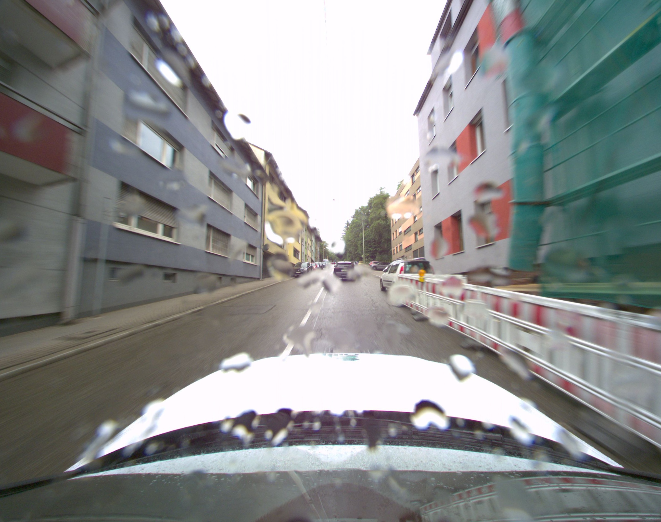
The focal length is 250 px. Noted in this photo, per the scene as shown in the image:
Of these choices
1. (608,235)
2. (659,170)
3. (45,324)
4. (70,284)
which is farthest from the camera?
(70,284)

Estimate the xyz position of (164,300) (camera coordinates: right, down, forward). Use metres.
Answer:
(-6.46, 1.51, 9.34)

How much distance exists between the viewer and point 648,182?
171 inches

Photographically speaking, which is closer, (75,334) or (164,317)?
(75,334)

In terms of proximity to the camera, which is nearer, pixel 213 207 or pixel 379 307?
pixel 379 307

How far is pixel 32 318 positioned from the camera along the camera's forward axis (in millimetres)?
5303

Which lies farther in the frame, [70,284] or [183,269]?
[183,269]

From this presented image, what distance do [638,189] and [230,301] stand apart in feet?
39.4

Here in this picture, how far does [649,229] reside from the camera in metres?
4.34

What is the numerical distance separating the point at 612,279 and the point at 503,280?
3.34 meters

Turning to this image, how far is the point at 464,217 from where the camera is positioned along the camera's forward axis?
1027 centimetres

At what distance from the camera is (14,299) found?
4965mm

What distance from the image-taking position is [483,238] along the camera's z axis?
945cm

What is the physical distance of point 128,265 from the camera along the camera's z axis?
7.85 meters

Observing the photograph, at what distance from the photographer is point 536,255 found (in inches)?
221

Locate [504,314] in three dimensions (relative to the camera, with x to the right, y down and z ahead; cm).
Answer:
(249, 80, 365)

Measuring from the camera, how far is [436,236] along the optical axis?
13126 millimetres

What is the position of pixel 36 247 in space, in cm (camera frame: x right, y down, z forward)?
(-647, -26, 536)

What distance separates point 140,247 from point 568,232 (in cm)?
1209

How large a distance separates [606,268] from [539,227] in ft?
4.67

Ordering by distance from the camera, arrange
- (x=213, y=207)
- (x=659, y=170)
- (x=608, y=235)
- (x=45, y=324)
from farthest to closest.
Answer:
(x=213, y=207), (x=45, y=324), (x=608, y=235), (x=659, y=170)

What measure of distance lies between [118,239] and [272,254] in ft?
60.4

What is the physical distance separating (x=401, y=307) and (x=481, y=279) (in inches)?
158
